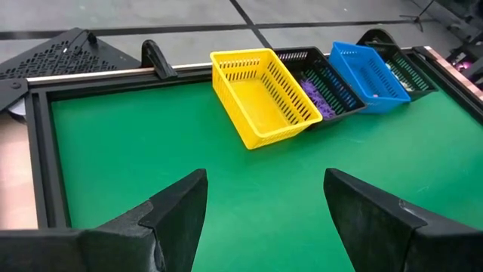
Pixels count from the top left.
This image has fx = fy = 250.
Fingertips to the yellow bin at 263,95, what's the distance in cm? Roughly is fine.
Approx. 30 cm
